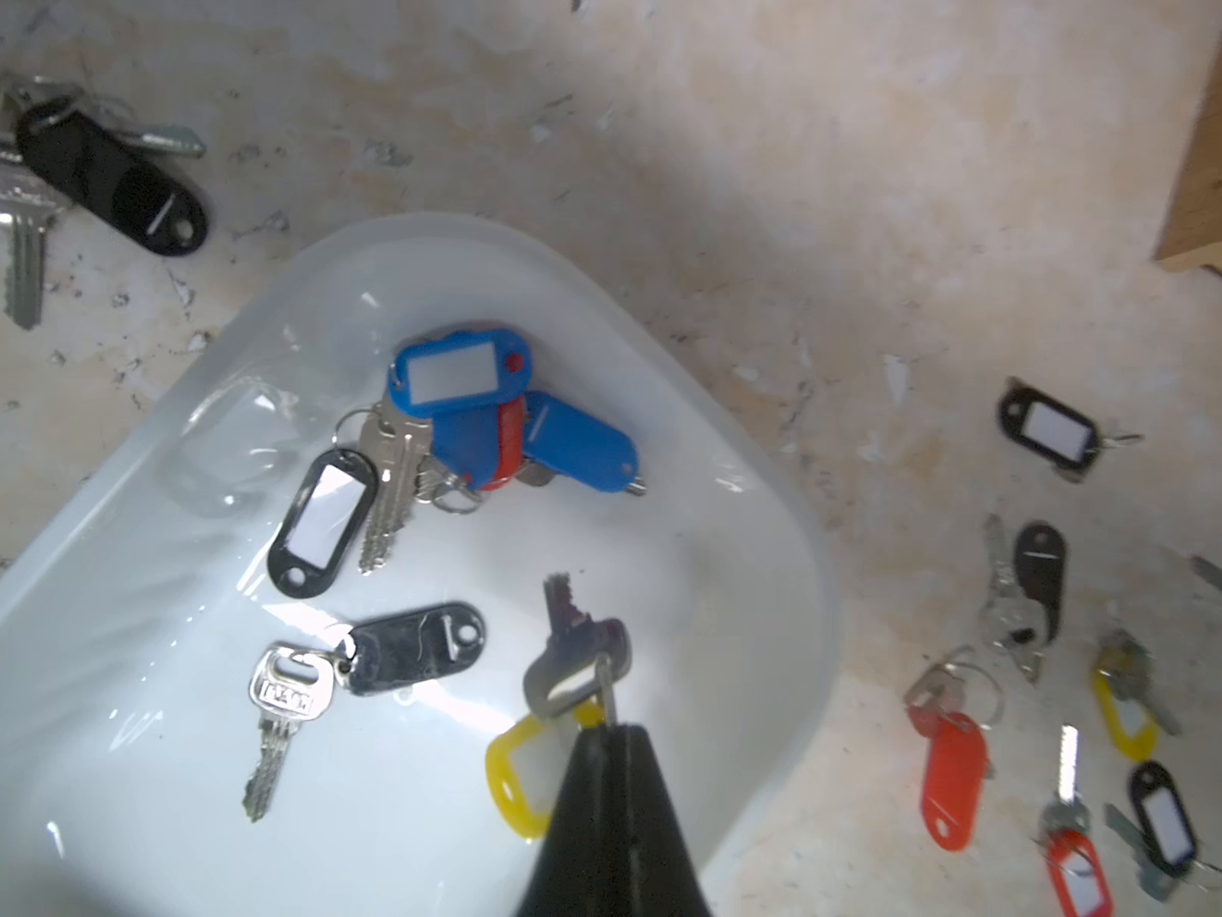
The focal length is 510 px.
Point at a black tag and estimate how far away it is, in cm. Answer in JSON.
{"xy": [71, 150], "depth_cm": 15.1}
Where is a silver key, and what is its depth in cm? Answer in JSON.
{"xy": [289, 698], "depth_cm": 16.6}
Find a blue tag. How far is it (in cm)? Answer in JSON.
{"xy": [570, 441], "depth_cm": 16.2}
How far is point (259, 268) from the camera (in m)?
0.165
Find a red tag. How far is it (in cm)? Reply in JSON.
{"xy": [957, 769], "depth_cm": 21.0}
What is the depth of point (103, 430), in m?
0.158
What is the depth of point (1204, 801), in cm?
23.4
